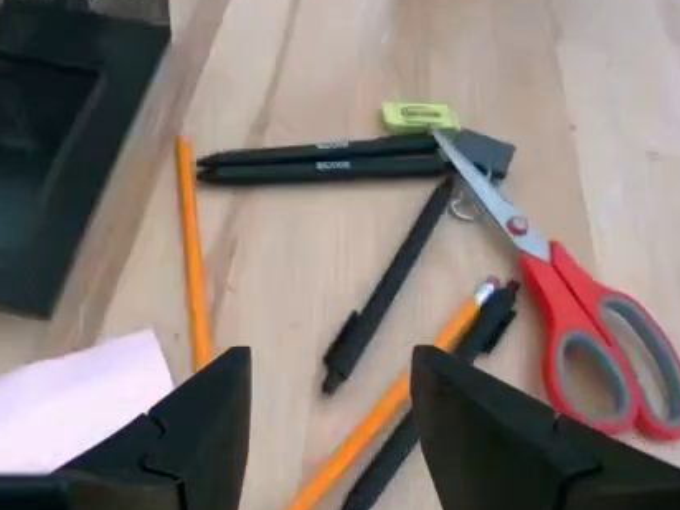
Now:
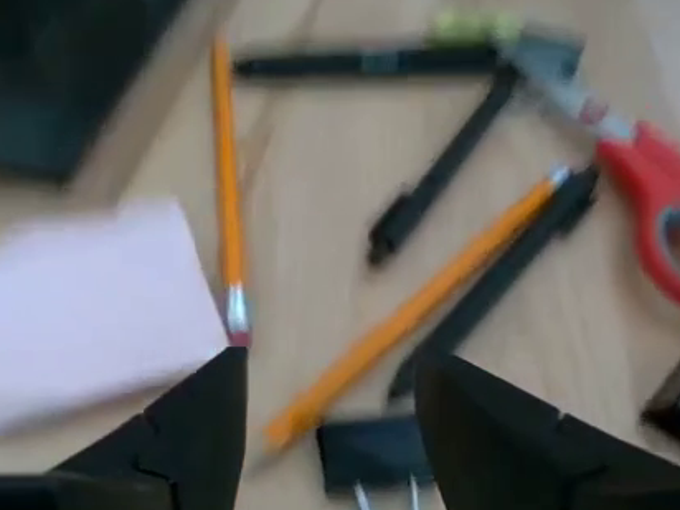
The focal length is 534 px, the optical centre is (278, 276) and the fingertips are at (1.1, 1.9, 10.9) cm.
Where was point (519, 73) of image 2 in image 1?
[456, 179]
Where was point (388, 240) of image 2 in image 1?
[338, 367]
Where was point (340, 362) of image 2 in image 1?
[299, 496]
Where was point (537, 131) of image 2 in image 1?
[470, 241]
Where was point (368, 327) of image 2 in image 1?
[322, 457]
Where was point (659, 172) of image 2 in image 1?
[565, 293]
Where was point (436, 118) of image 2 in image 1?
[384, 227]
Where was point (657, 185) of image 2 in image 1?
[562, 308]
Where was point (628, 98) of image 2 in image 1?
[550, 208]
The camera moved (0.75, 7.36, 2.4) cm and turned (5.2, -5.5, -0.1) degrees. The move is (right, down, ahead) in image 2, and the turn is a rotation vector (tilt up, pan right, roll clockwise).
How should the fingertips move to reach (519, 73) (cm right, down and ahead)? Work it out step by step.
Match in image 1: (456, 179)
Lens distortion: small
Without the rotation = (456, 179) rotated by (-5.2, 5.5, 0.1) degrees = (513, 226)
Disparity in y = 226 - 73 = 153 px
Pixels from centre = 226 - 276 = -50 px
Depth = (focal length · move down - pixels from centre · move ahead) / disparity = (534 · 7.36 - (-50) · 2.4) / 153 = (3930.24 - (-120)) / 153 = 4050.24 / 153 = 26.5 cm
Right of the camera ≈ 12.1 cm
Down from the camera ≈ -10.2 cm
Offset = (right, down, depth) - fingertips = (12.1, -10.2, 26.5) - (1.1, 1.9, 10.9) = (11.0, -12.1, 15.6) cm
Between the fingers? no
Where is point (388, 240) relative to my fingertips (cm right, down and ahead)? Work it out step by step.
Match in image 1: (338, 367)
Lens distortion: small
Without the rotation = (338, 367) rotated by (-5.2, 5.5, 0.1) degrees = (392, 420)
Disparity in y = 420 - 240 = 180 px
Pixels from centre = 420 - 276 = 144 px
Depth = (focal length · move down - pixels from centre · move ahead) / disparity = (534 · 7.36 - 144 · 2.4) / 180 = (3930.24 - 345.6) / 180 = 3584.64 / 180 = 19.9 cm
Right of the camera = (x - centre x) · depth / focal length = (388 - 278) · 19.9 / 534 = 4.1 cm
Down from the camera = (y - centre y) · depth / focal length = (240 - 276) · 19.9 / 534 = -1.3 cm
Offset = (right, down, depth) - fingertips = (4.1, -1.3, 19.9) - (1.1, 1.9, 10.9) = (3.0, -3.2, 9.0) cm
Between the fingers? no
